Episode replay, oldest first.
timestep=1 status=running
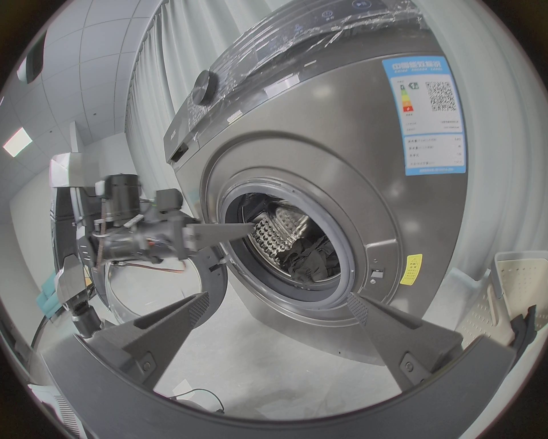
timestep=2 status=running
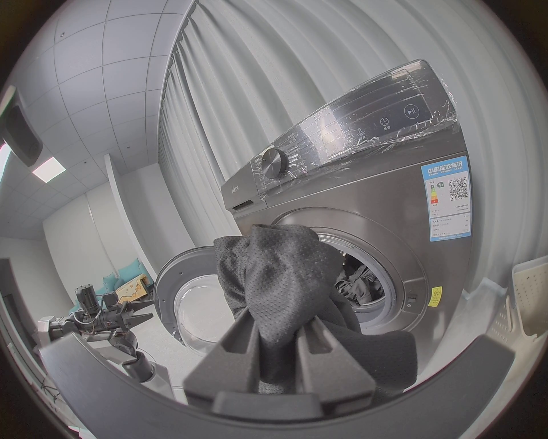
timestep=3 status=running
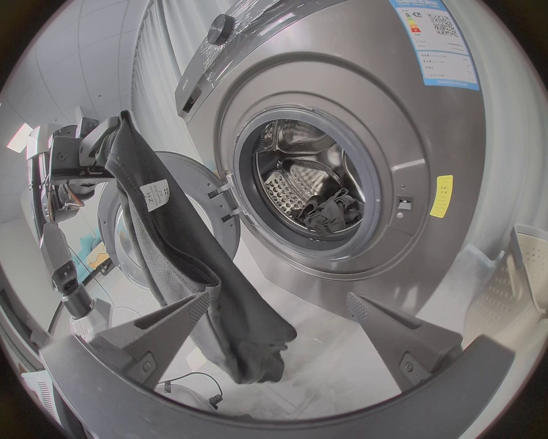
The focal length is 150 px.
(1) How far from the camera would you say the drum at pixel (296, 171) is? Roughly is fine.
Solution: About 61cm.
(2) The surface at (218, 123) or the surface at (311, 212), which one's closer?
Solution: The surface at (218, 123).
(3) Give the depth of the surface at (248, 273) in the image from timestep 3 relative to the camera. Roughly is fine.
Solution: About 79cm.
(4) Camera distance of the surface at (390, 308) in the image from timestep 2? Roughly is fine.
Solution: About 24cm.
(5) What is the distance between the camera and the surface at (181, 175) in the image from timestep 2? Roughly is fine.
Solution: About 210cm.
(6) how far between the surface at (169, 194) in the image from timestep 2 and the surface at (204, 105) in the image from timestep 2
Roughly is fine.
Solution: About 338cm.
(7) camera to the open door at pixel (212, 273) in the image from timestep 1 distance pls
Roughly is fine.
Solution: About 40cm.
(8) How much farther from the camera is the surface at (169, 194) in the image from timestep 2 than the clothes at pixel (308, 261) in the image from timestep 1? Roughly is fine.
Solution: 309cm.
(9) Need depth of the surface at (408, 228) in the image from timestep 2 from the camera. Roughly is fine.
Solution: About 17cm.
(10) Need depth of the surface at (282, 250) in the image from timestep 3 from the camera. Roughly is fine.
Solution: About 43cm.
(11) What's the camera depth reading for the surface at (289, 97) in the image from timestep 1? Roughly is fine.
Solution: About 14cm.
